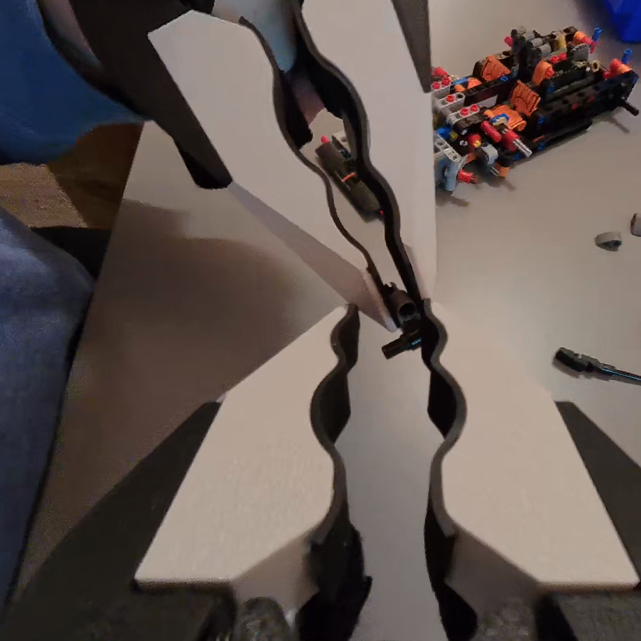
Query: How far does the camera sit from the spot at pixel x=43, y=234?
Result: about 42.1 cm
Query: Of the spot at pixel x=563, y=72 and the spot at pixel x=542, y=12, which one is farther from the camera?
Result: the spot at pixel x=542, y=12
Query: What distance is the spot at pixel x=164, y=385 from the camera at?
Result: about 26.8 cm
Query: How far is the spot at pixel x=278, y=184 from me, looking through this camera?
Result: about 14.0 cm
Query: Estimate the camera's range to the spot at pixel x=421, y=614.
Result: about 19.6 cm
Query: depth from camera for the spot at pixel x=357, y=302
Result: about 15.0 cm
